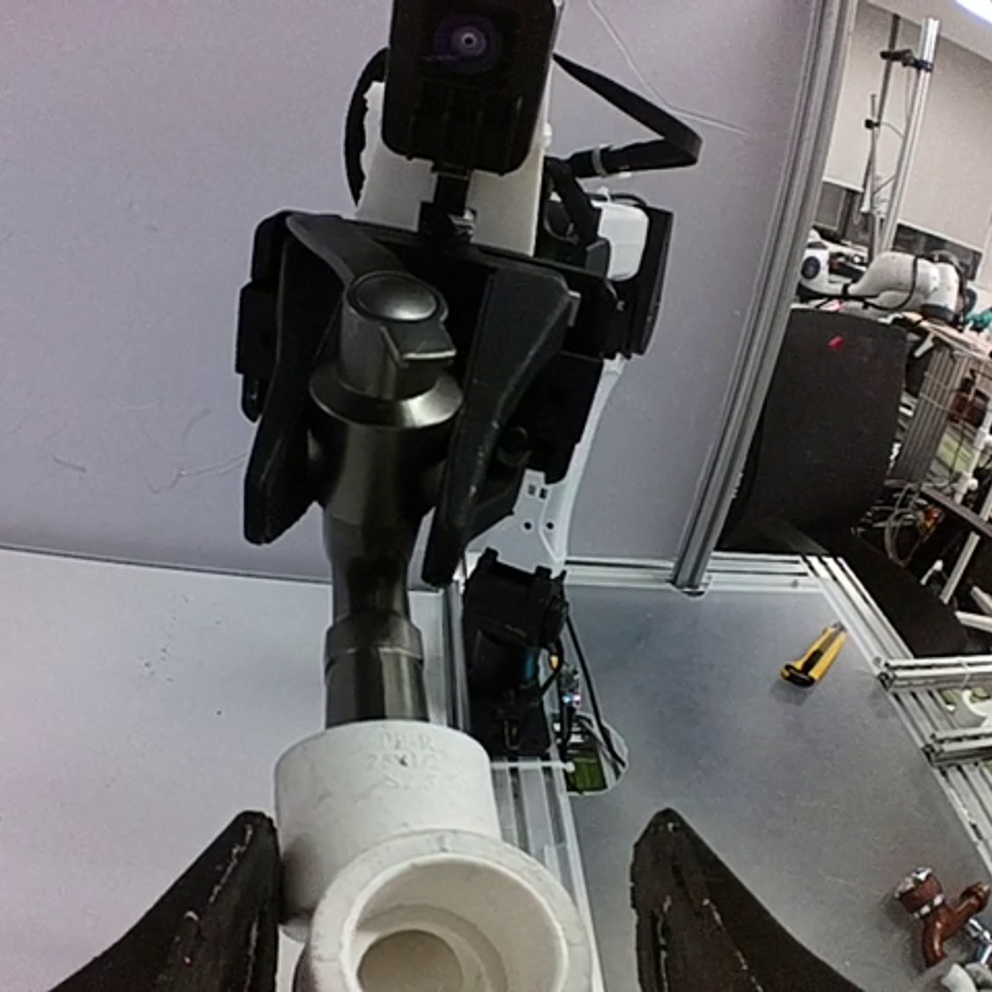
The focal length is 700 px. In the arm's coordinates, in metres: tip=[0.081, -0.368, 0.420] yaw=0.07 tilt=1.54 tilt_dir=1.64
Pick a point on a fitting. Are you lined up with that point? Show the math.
Fitting: at (391, 817)
Where the gripper would land if lowered vertically: (468, 840)
Gap right in the picture ≈ -0.011 m
Gap up in the picture ≈ 0.000 m
Picture right, in the arm's axes = (cos(yaw), sin(yaw)) = (cos(0.07), sin(0.07)) = (0.998, 0.070)
Picture up, in the arm's axes = (-sin(yaw), cos(yaw)) = (-0.070, 0.998)
Move = gap right × picture right + gap up × picture up = -0.011 × (0.998, 0.070) + 0.000 × (-0.070, 0.998) = (-0.011, -0.001) m
New position = tip + move = (0.081, -0.368) + (-0.011, -0.001) = (0.070, -0.369) m
Length of the move = √((-0.011)² + (-0.001)²) = 0.011 m
Lined up (within 0.02 m)? 0.011 < 0.02, so yes
